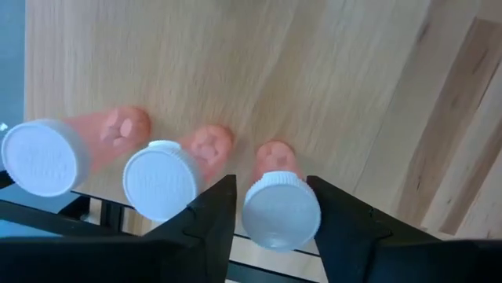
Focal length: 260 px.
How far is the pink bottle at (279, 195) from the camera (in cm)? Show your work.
Real size ≈ 2.3 cm
Opposite edges: (250, 188), (319, 207)
Size in pixels = √((319 - 250)² + (207 - 188)²) = 72 px
Depth = focal length · real size / size in pixels = 260 · 2.3 / 72 = 8.3 cm
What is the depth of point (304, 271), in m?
0.331
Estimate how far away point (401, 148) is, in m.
0.281
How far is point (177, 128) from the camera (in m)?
0.138
